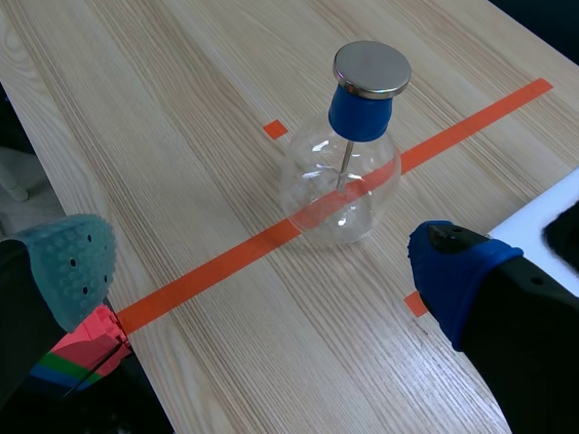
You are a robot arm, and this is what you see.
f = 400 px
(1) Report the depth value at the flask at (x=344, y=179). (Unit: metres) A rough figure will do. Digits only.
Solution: 0.28
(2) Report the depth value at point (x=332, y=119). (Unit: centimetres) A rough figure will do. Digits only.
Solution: 26
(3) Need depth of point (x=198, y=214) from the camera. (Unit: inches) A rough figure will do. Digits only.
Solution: 14
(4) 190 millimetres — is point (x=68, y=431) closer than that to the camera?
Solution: No
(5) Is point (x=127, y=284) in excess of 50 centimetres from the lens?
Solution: No
